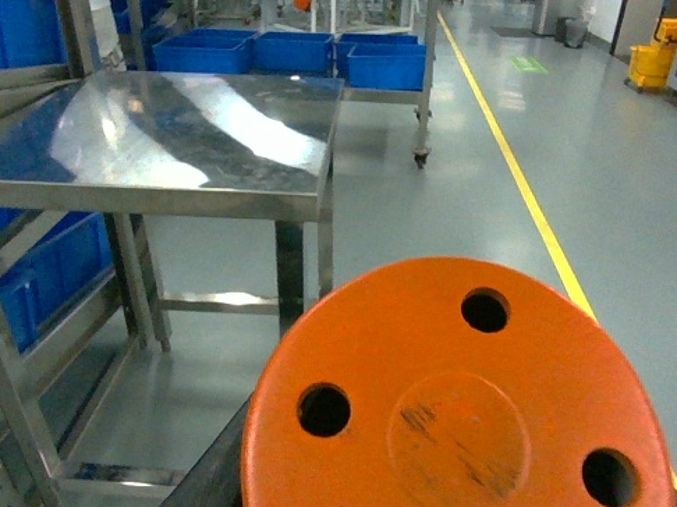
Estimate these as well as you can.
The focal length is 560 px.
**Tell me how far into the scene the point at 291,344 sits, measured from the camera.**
6.9 cm

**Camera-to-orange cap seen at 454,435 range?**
6.9 cm

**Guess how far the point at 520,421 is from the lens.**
6.9 cm

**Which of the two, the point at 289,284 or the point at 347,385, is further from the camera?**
The point at 289,284

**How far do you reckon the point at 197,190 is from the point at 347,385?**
66.5 cm

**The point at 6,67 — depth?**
106.0 cm

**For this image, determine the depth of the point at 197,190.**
70.4 cm

